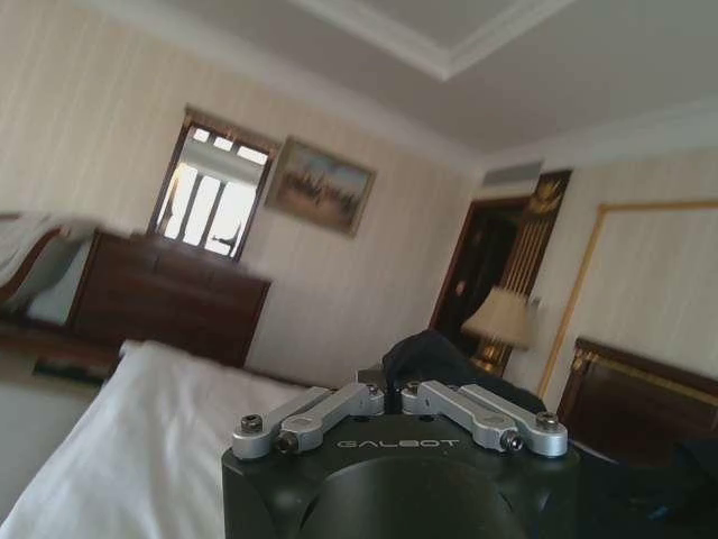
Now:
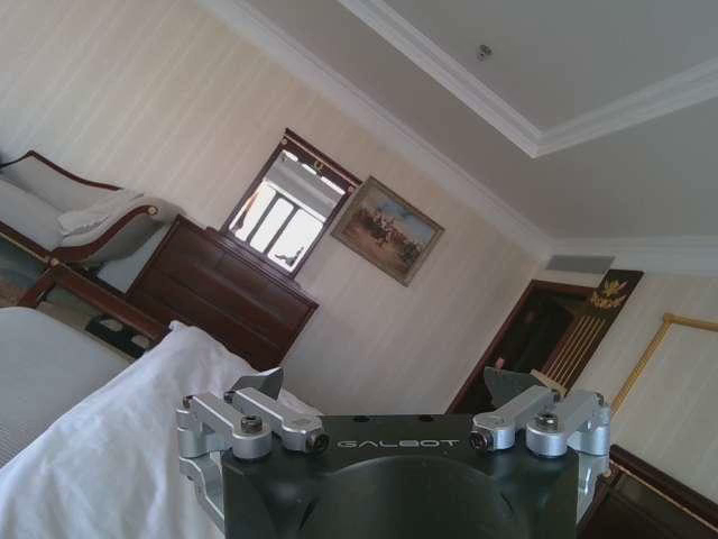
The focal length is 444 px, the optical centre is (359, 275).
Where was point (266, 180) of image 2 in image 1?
[183, 162]
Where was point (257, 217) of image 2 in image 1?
[184, 203]
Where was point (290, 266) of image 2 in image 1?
[231, 249]
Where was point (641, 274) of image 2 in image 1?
[571, 170]
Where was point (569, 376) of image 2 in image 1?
[526, 284]
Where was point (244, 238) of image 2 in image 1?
[176, 231]
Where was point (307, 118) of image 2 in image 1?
[205, 89]
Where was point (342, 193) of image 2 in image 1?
[264, 161]
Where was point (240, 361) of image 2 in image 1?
[207, 363]
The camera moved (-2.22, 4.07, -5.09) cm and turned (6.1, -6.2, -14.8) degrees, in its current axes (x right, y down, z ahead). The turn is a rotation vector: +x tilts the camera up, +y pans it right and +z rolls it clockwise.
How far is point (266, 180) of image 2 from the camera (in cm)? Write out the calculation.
In image 1: (183, 162)
Lens distortion: small
Without the rotation = (183, 162) rotated by (-6.1, 6.2, 14.8) degrees = (266, 181)
Parallax in y = 181 − 180 = 1 px, too small to triangulate
Depth ≈ 343.8 cm
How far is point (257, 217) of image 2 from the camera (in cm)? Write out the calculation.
In image 1: (184, 203)
Lens distortion: small
Without the rotation = (184, 203) rotated by (-6.1, 6.2, 14.8) degrees = (256, 218)
Parallax in x = 256 − 257 = -1 px, too small to triangulate
Depth ≈ 345.3 cm
